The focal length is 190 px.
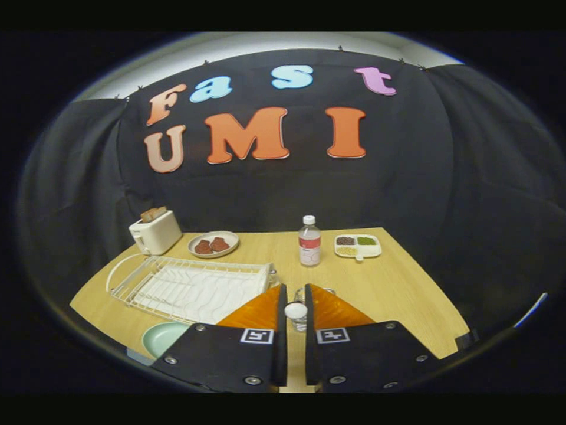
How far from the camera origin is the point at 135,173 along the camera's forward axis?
2.949ft

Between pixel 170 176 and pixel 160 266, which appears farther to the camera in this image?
pixel 170 176

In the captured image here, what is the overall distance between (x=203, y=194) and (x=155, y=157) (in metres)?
0.393

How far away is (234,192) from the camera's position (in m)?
0.871

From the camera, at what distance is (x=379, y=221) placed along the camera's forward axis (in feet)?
2.718

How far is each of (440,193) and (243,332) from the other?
1034mm

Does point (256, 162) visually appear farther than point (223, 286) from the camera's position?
Yes

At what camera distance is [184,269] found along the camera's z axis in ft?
1.791

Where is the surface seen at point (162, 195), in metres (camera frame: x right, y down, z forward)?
(-0.675, -0.118, 0.928)

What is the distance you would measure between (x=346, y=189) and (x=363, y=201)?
0.340 ft

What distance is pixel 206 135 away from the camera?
784 mm

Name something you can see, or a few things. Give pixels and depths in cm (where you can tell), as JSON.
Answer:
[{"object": "white toaster", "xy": [155, 232], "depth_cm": 61.4}, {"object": "spoon", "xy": [295, 309]}, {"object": "clear water bottle", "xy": [309, 240]}, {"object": "white dish rack", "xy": [190, 286], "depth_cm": 46.6}, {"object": "bench", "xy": [391, 295], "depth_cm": 38.4}, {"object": "pale green plate", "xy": [161, 337], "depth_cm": 26.8}]

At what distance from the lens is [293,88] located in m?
0.665

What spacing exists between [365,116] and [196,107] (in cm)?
78.1

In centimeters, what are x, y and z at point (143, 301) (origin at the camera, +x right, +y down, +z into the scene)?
(-39.9, 28.1, 37.9)

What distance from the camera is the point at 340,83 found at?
633 mm

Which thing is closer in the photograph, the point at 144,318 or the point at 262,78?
the point at 144,318

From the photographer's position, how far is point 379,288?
41.8 cm
